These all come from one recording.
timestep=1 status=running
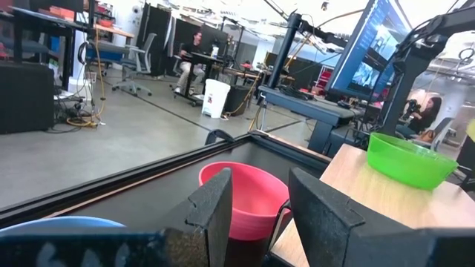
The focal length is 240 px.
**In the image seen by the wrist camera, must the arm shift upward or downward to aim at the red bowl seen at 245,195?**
down

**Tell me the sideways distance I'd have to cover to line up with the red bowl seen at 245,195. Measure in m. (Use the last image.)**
left: 0.001

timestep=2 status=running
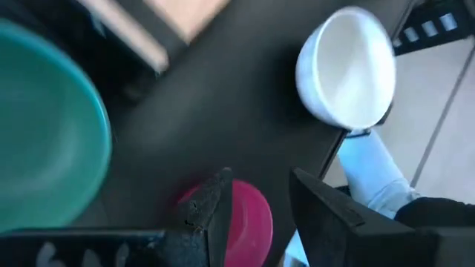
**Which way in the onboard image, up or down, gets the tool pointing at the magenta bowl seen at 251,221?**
down

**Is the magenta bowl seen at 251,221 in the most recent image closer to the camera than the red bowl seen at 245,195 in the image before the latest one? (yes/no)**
yes

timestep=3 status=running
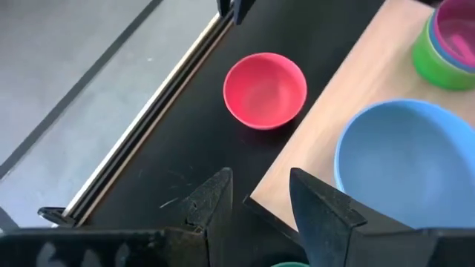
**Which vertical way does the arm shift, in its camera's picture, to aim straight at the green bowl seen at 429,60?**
up

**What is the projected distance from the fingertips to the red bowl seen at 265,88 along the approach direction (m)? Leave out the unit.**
0.410

